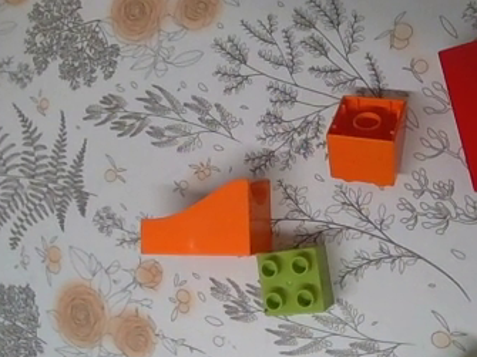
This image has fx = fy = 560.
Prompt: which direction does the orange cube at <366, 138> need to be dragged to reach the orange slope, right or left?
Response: left

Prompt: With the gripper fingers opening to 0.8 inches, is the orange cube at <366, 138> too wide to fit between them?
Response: yes

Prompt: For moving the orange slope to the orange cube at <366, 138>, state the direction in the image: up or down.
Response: up

